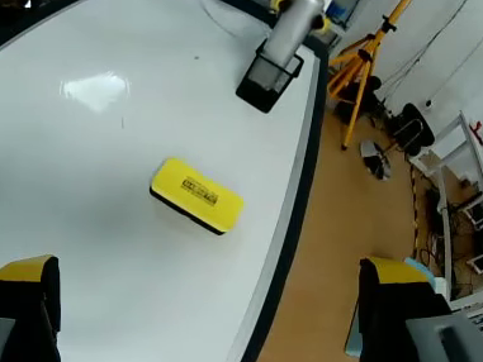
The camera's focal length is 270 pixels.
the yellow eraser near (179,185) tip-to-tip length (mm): 108
